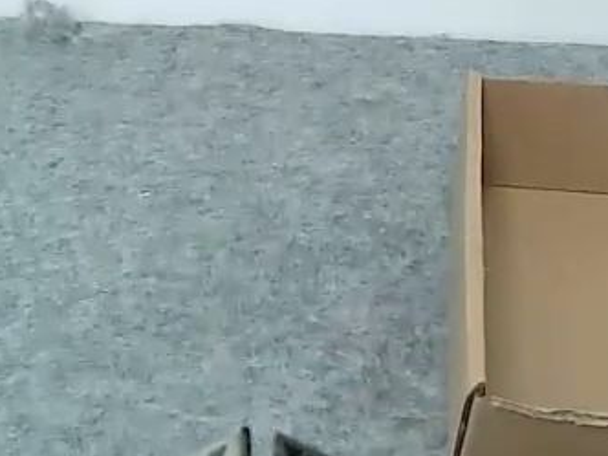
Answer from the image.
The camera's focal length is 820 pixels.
What's the depth of point [544, 268] in this frame?
roughly 30.9 cm

20 cm: is point [105, 218] farther than that from the camera?
yes

What's the extra depth of point [396, 249] beyond point [297, 390]?
roughly 5.3 cm

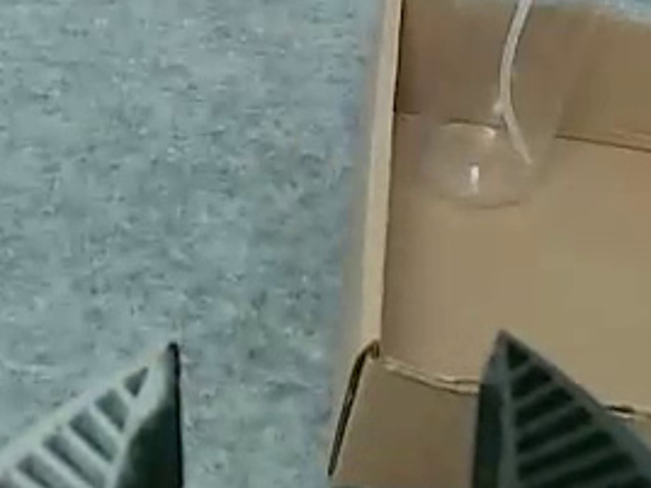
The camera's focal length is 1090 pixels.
What's the depth of point [635, 484] in this frame?
roughly 9.4 cm

12 cm: is point [180, 299] farther than that from the camera?
yes

